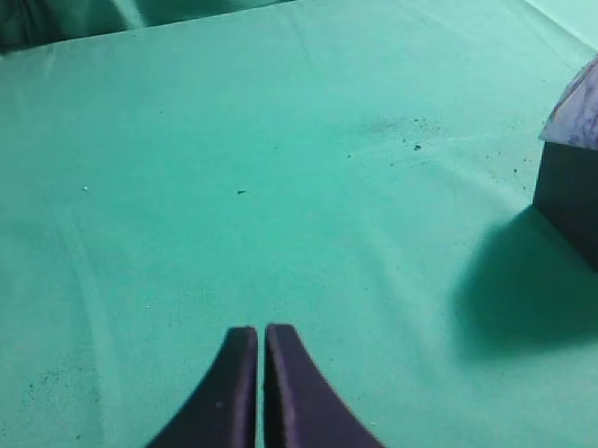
Prompt: Report the horizontal and vertical correction that brings the gripper in line with the pyramid located at [589, 106]. Tell me briefly.
Response: Jog 15.6 cm right and 2.9 cm up.

Prompt: Which way should the end effector shift to line up with the cube block located at [579, 202], left or right? Tell me briefly.
Response: I'd say right.

Prompt: What's the approach distance from the fingertips to the pyramid located at [589, 106]? Tell me briefly.
Response: 16.6 cm.

Prompt: Looking at this photo, what's the depth of the cube block located at [579, 202]? Tell me briefly.
Response: About 29.0 cm.

